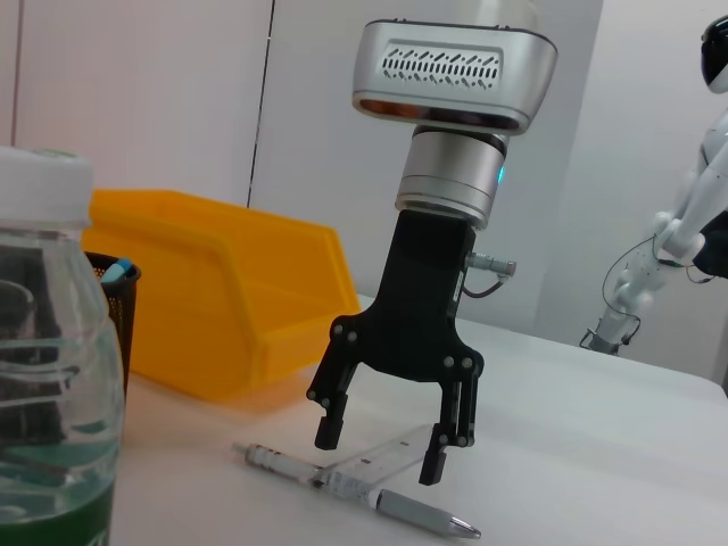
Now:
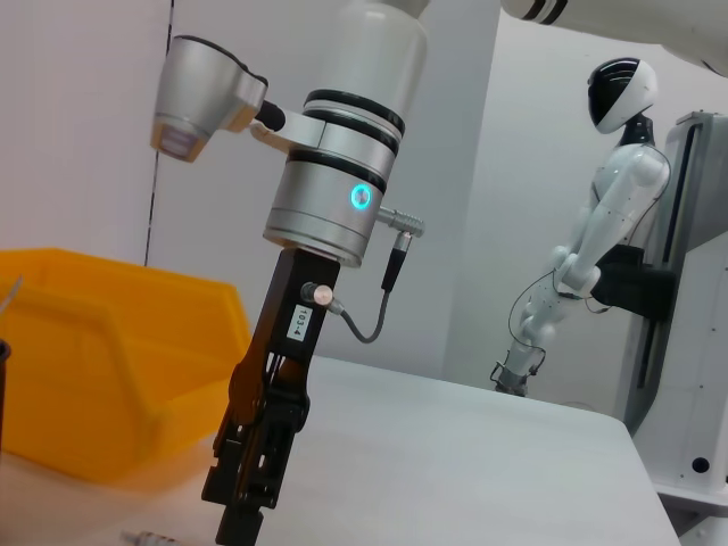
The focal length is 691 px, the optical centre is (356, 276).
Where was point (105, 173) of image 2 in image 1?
[213, 123]
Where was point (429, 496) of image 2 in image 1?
[517, 437]
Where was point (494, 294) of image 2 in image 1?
[588, 260]
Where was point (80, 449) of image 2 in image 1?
[195, 370]
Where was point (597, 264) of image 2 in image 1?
[702, 231]
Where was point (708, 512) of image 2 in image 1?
out of view
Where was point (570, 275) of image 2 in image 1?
[672, 242]
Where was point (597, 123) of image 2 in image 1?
[710, 82]
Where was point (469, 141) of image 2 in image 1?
[572, 94]
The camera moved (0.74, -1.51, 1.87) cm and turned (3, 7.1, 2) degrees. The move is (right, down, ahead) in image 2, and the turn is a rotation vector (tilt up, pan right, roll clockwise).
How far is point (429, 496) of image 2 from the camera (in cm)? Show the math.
Match in image 1: (517, 437)
Lens distortion: small
With the camera's turn undone = (517, 437) rotated by (-3, -7.1, -2) degrees = (436, 468)
Parallax in y = 468 - 496 = -28 px
Pixels from centre = 468 - 276 = 192 px
Depth = (focal length · move down - pixels from centre · move ahead) / parallax = (691 · (-1.51) - 192 · 1.87) / (-28) = (-1043.41 - 359.04) / (-28) = -1402.45 / (-28) = 50.1 cm
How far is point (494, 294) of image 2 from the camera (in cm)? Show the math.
Match in image 1: (588, 260)
Lens distortion: small
With the camera's turn undone = (588, 260) rotated by (-3, -7.1, -2) degrees = (496, 290)
Parallax in y = 290 - 294 = -4 px, too small to triangulate
Estimated depth ≈ 262.3 cm
